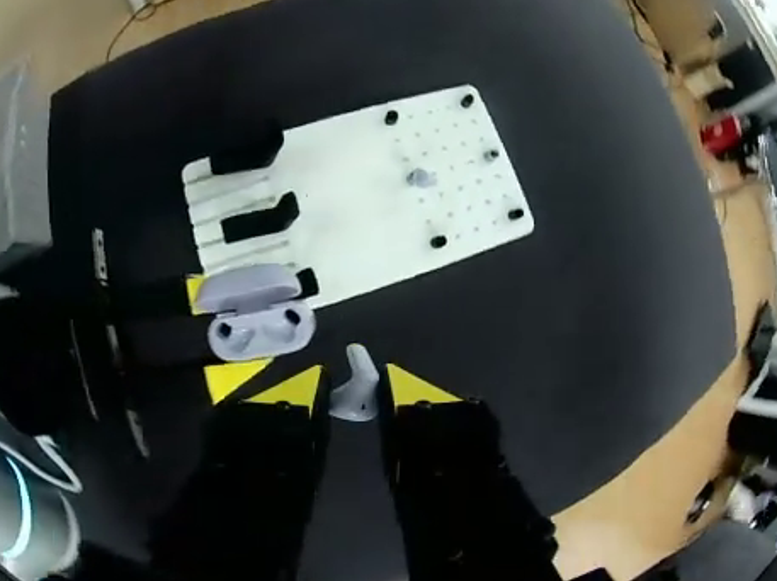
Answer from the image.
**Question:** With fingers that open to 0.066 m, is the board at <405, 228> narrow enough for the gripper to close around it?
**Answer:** No.

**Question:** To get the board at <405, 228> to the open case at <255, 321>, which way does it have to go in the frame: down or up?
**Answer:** Down.

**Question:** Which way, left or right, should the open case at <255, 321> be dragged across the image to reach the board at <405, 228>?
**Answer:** Right.

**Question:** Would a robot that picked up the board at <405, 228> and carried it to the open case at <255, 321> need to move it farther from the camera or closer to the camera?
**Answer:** Closer.

